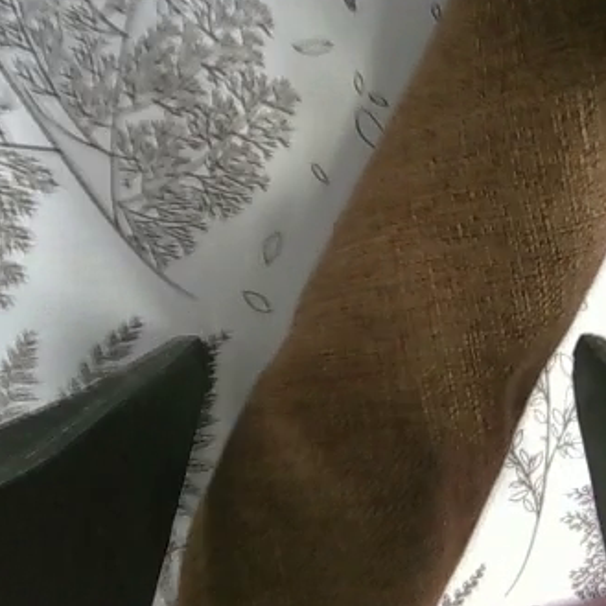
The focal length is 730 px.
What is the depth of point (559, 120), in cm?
11.5
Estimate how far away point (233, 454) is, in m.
0.144
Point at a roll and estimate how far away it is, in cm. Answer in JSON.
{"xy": [448, 290], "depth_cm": 12.3}
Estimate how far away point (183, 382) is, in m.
0.134
